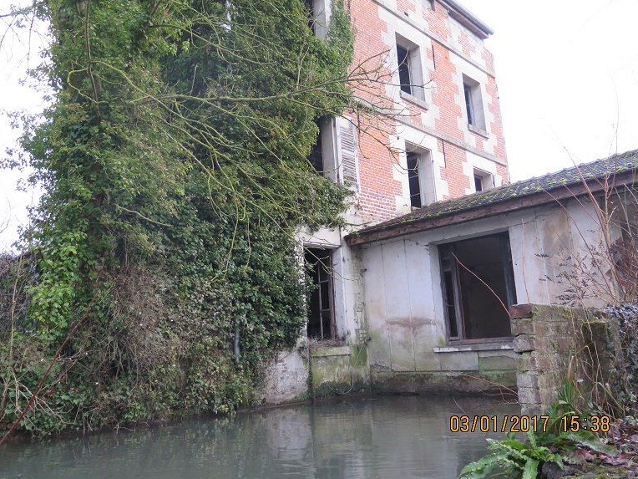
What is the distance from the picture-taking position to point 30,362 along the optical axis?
254 inches

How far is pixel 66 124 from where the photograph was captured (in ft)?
24.5

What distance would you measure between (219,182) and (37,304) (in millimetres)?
2822

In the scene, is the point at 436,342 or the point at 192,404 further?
the point at 436,342

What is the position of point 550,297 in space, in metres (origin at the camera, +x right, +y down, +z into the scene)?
(3.68, 0.92, 8.36)

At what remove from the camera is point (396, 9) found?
13661 mm

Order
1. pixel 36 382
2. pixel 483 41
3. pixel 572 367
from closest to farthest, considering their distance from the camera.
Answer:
1. pixel 572 367
2. pixel 36 382
3. pixel 483 41

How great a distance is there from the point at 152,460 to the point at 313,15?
10162 millimetres

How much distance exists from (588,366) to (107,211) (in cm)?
622

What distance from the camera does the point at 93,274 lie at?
7200 mm

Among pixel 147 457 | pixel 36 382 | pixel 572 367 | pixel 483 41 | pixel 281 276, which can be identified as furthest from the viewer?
pixel 483 41

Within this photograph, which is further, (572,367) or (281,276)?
(281,276)

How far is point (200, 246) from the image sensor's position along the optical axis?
844 cm

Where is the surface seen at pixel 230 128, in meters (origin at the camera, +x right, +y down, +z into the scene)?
(-1.53, -1.91, 9.05)

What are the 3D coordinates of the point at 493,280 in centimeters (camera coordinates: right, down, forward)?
(498, 117, 1505)

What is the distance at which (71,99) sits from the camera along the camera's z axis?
7663 mm

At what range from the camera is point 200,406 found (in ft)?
26.2

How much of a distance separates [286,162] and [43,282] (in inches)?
177

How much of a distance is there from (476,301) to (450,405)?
6.97 metres

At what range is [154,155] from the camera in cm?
752

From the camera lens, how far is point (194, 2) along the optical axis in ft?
30.2

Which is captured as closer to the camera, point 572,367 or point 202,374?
point 572,367

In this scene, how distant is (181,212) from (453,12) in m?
11.4
